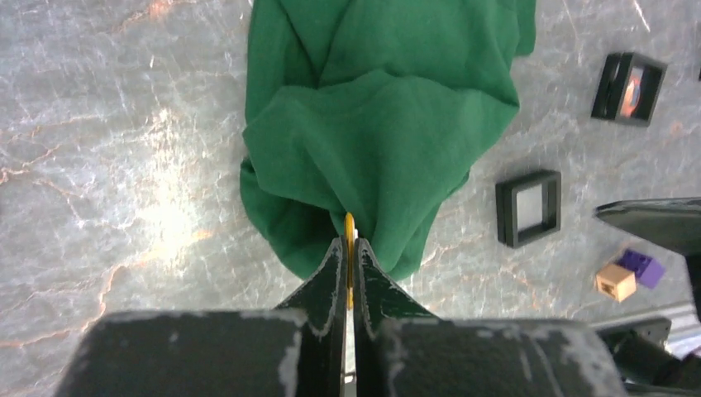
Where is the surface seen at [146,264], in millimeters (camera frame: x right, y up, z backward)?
(-166, -51, -282)

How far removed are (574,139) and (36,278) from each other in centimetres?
51.2

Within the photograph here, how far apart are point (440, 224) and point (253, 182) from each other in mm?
191

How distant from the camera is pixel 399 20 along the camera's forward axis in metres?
0.27

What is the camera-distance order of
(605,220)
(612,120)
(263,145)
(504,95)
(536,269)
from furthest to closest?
1. (536,269)
2. (612,120)
3. (504,95)
4. (263,145)
5. (605,220)

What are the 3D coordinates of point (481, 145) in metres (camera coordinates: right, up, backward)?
(0.092, 0.039, -0.261)

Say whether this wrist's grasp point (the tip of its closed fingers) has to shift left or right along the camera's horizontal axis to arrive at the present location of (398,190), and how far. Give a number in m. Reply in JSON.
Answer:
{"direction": "right", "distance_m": 0.027}

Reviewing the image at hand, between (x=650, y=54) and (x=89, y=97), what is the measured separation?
1.797 feet

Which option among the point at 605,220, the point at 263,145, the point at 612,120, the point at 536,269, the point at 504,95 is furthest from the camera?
the point at 536,269

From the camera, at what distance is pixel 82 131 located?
24.5cm

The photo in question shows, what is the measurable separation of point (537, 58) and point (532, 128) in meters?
0.07

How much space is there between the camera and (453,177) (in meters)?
0.24

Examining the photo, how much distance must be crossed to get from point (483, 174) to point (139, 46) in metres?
0.32

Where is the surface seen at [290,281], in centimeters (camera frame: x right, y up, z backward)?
(-6.0, -7.5, -32.6)

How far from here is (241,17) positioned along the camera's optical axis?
0.26 m

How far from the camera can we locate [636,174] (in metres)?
0.45

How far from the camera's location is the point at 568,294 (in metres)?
0.46

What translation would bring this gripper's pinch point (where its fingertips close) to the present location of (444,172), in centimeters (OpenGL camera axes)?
(5.9, 3.6, -8.1)

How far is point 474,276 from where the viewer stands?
1.307 ft

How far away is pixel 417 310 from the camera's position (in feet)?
0.26

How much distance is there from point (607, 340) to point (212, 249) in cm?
53.0

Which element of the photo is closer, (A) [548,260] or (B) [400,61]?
(B) [400,61]

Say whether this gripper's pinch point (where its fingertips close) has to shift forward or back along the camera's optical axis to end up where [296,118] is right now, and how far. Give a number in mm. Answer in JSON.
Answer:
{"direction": "forward", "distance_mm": 72}

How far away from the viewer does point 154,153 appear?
264 millimetres

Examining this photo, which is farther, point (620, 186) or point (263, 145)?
point (620, 186)

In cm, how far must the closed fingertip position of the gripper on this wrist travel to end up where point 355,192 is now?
6.8

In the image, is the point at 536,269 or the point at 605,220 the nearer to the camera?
the point at 605,220
